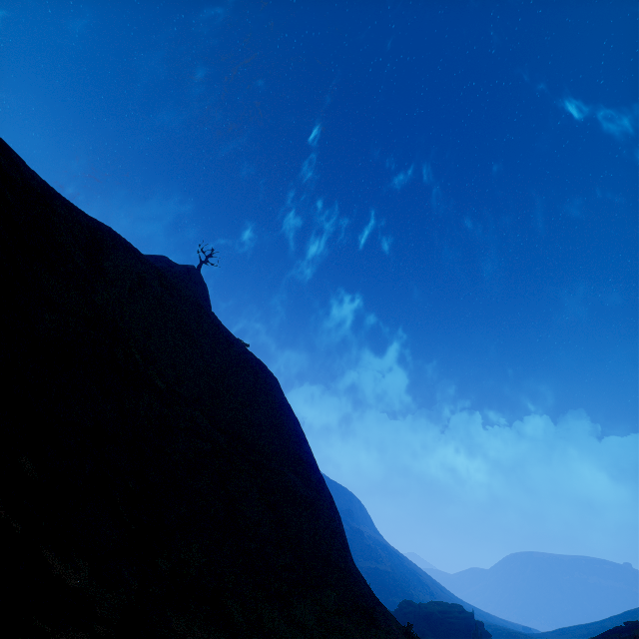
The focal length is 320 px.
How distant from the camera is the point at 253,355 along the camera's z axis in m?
21.0

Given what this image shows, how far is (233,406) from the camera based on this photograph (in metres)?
16.8

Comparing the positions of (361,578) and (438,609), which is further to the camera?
(438,609)

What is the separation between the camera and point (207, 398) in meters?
15.9

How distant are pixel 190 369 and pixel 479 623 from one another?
6961 cm

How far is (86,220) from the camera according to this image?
31.6ft

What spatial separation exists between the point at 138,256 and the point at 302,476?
12.8 meters

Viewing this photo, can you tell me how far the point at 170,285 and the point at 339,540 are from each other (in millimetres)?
14407

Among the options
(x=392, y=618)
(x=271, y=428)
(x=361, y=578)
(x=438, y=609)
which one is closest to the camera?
(x=392, y=618)

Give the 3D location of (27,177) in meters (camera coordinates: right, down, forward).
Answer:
(-6.56, -3.20, 7.18)

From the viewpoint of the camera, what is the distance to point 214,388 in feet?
54.7

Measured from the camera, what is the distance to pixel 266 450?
1591cm

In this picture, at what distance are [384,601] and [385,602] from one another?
315mm

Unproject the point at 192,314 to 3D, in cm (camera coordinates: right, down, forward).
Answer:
(-656, -28, 1647)

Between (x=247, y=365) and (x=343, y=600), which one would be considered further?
(x=247, y=365)

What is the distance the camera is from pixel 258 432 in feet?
54.4

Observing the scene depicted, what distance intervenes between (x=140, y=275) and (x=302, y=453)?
12.2 metres

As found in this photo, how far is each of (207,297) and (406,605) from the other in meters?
65.3

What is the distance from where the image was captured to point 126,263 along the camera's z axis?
11617 mm

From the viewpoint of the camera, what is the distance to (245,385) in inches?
726

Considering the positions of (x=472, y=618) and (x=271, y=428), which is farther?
(x=472, y=618)

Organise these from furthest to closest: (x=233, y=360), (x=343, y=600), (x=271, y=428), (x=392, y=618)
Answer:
(x=233, y=360)
(x=271, y=428)
(x=392, y=618)
(x=343, y=600)

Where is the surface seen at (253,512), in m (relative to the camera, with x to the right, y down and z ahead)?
(-2.24, 6.51, 10.77)
